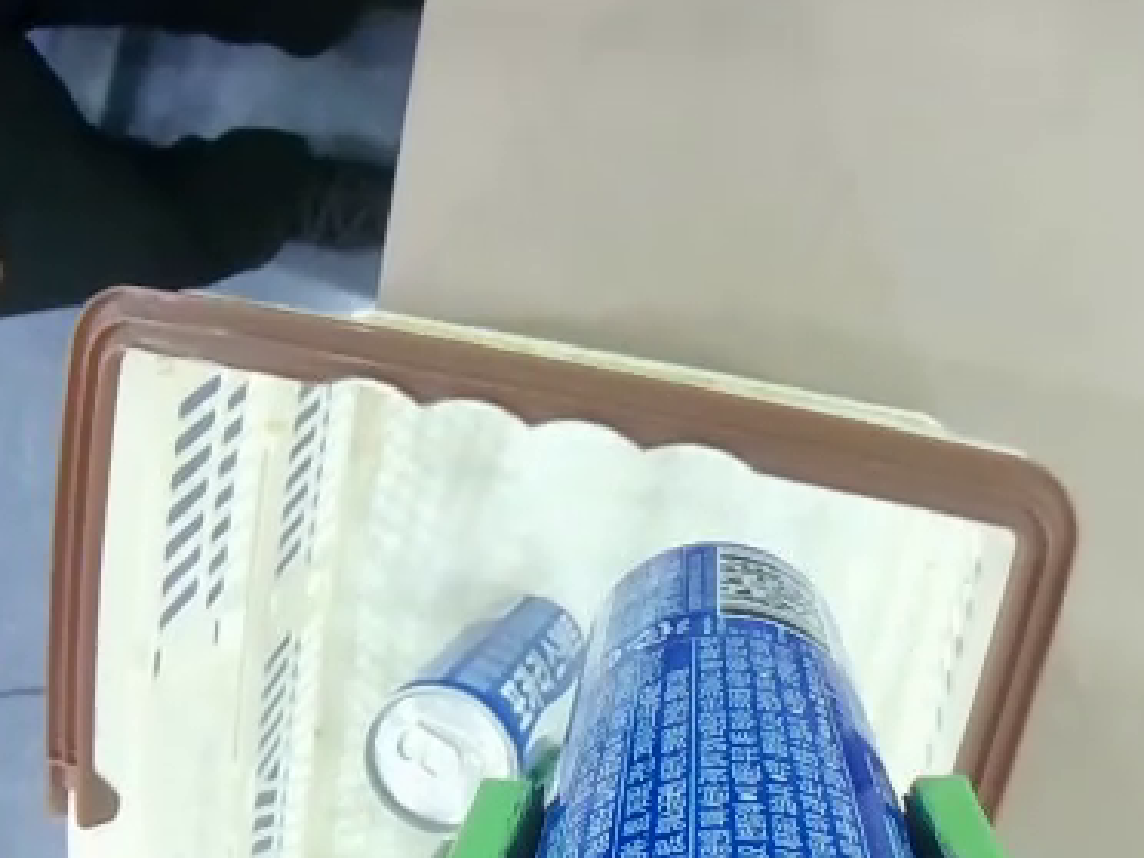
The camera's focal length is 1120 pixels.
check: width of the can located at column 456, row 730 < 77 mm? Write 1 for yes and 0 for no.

1

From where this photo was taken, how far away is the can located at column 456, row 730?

340 mm.

